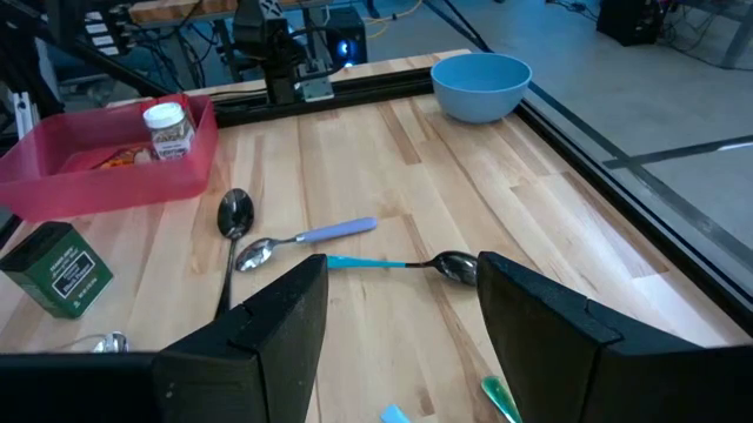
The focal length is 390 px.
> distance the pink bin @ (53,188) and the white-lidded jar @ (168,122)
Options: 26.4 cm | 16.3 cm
16.3 cm
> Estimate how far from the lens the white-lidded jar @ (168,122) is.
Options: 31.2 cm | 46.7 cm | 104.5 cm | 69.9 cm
46.7 cm
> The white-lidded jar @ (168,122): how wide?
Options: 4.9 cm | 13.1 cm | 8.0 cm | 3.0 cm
4.9 cm
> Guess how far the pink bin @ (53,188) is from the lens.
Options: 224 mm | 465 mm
465 mm
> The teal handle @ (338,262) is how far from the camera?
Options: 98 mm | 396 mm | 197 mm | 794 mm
396 mm
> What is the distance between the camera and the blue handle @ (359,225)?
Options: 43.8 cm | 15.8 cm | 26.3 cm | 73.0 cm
43.8 cm
